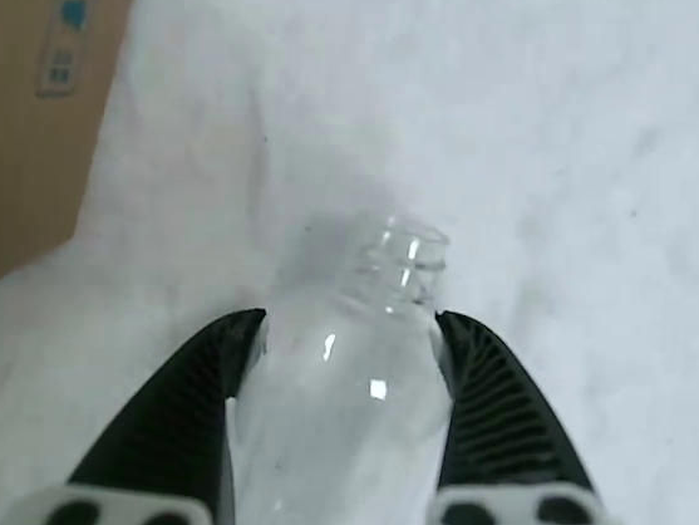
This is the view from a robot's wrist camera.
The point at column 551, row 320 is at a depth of 14.4 cm.
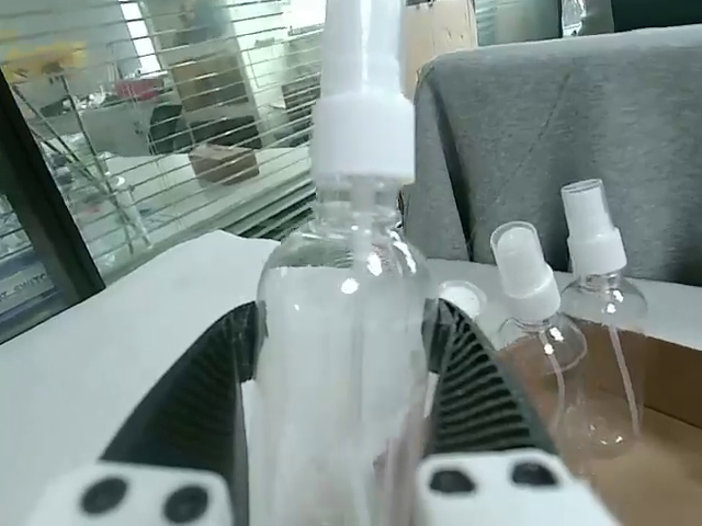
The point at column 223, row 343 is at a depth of 11.8 cm.
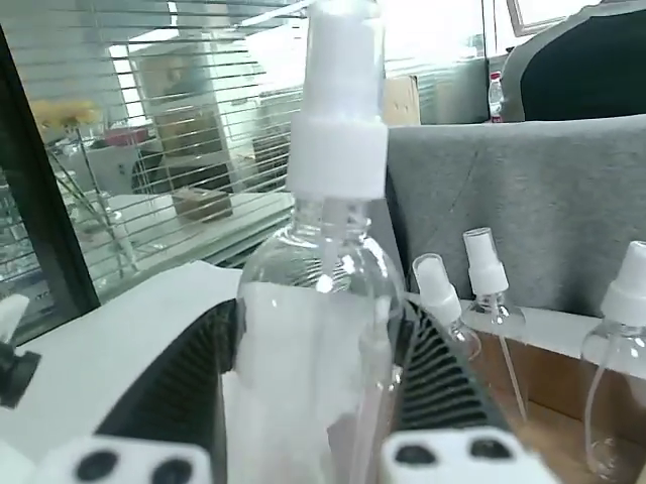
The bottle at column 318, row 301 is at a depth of 11.6 cm.
